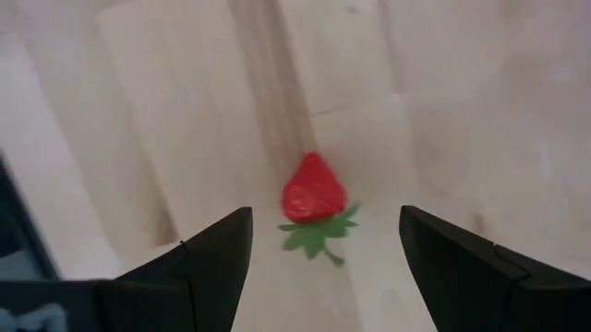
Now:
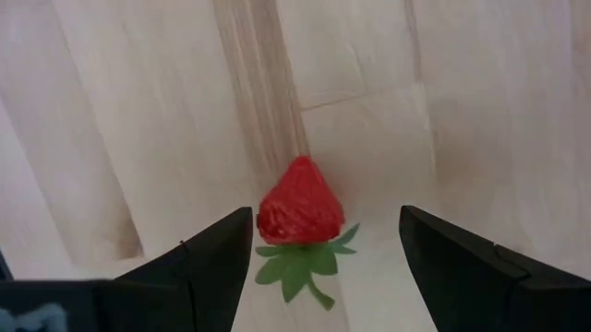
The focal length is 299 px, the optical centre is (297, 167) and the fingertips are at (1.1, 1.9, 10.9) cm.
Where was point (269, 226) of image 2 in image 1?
[292, 205]
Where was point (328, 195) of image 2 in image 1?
[334, 181]
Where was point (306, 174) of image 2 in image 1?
[317, 165]
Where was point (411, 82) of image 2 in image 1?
[392, 93]
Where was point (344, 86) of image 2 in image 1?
[343, 96]
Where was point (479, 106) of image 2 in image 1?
[444, 110]
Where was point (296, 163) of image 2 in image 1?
[308, 157]
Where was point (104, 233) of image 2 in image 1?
[143, 224]
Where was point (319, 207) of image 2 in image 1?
[330, 189]
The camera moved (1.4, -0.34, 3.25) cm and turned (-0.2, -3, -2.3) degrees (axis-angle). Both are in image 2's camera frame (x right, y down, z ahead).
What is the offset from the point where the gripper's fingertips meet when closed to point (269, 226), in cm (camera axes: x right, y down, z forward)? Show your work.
In image 1: (292, 205)
Lens distortion: small
Without the rotation = (292, 205) rotated by (0.2, 3, 2.3) degrees = (306, 204)
Parallax in x = 306 - 269 = 37 px
Pixels from centre = 306 - 297 = 9 px
Depth = (focal length * move right - pixels from centre * move ahead) / parallax = (299 * 1.4 - 9 * 3.25) / 37 = (418.6 - 29.25) / 37 = 389.35 / 37 = 10.5 cm
Right of the camera = (x - centre x) * depth / focal length = (269 - 297) * 10.5 / 299 = -1.0 cm
Down from the camera = (y - centre y) * depth / focal length = (226 - 167) * 10.5 / 299 = 2.1 cm
From the fingertips = (right, down, depth) - fingertips = (-1.0, 2.1, 10.5) - (1.1, 1.9, 10.9) = (-2.1, 0.2, -0.4) cm
Between the fingers? maybe
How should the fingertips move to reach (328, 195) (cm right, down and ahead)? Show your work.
In image 1: (334, 181)
Lens distortion: small, but the parallax is too slight for a reliable depth
Estimated depth: about 11.0 cm
Right of the camera = (x - centre x) * depth / focal length = (328 - 297) * 11.0 / 299 = 1.1 cm
Down from the camera = (y - centre y) * depth / focal length = (195 - 167) * 11.0 / 299 = 1.0 cm
From the fingertips = (right, down, depth) - fingertips = (1.1, 1.0, 11.0) - (1.1, 1.9, 10.9) = (0.0, -0.9, 0.1) cm
Between the fingers? yes
